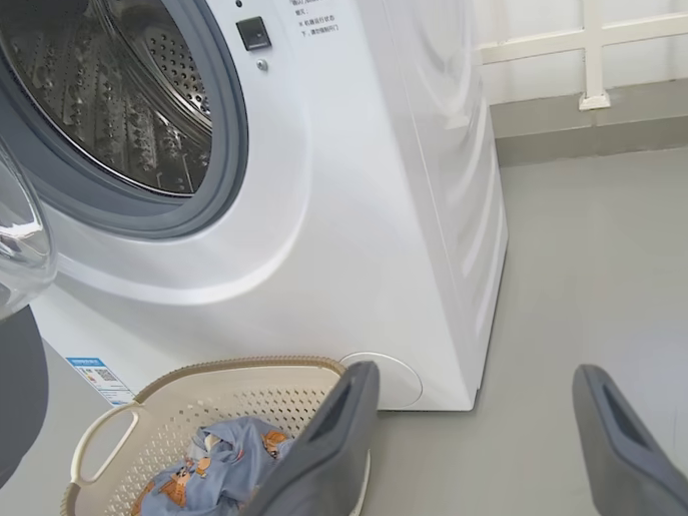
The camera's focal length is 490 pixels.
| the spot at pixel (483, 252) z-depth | 0.669 metres |
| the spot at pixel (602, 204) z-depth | 0.884 metres |
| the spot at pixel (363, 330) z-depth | 0.550 metres |
